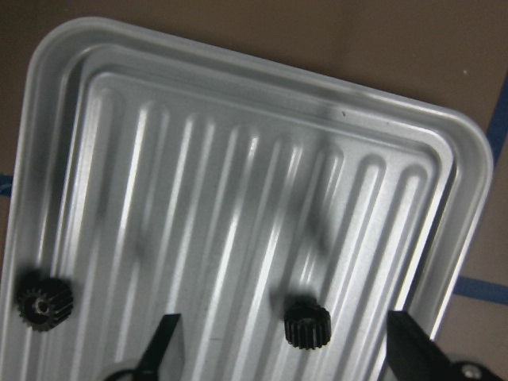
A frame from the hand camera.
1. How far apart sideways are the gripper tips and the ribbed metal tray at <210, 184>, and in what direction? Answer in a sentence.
For the fingers to line up with the ribbed metal tray at <210, 184>, the hand should shift 0.032 m to the left.
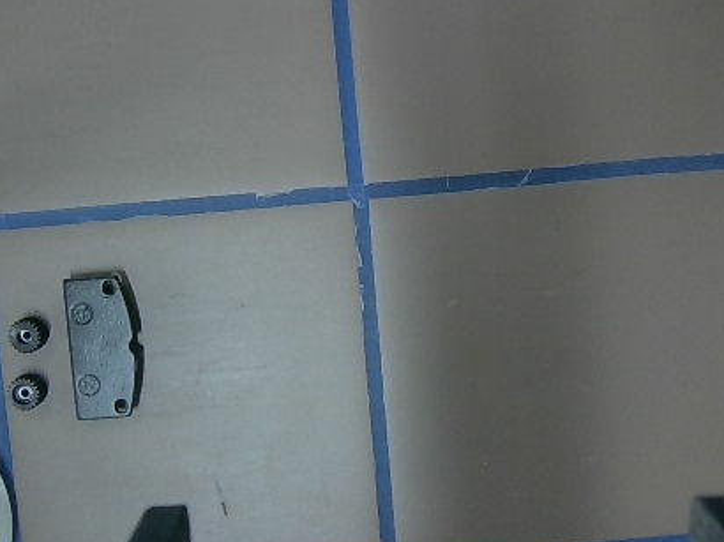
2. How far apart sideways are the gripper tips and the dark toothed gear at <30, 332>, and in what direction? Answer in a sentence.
For the fingers to line up with the dark toothed gear at <30, 332>, the hand should shift 0.226 m to the left.
